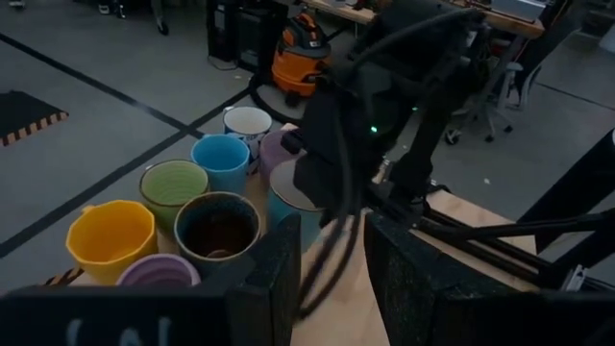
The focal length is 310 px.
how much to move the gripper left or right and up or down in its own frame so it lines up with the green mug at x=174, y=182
7.9 inches to the left and 4.0 inches down
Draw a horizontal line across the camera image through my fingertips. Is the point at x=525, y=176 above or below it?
Above
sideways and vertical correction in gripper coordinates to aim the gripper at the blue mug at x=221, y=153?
6.1 inches to the left and 3.3 inches down
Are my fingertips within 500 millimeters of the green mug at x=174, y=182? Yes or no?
Yes
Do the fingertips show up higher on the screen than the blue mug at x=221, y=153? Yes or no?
No
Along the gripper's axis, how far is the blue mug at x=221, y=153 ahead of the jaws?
About 15.5 inches
